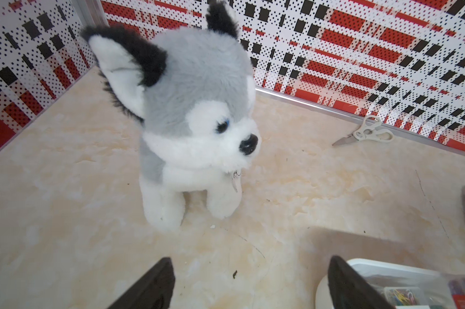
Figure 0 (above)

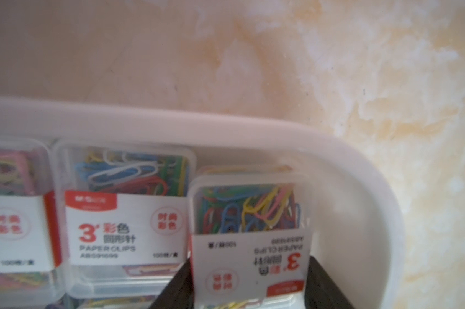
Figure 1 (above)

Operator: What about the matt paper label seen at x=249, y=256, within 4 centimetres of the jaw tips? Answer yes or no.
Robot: Yes
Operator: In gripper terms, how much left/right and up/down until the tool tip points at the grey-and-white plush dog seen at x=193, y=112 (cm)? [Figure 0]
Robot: Left by 3.8 centimetres, up by 5.8 centimetres
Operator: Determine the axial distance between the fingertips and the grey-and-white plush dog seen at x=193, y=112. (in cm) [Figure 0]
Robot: About 6.6 centimetres
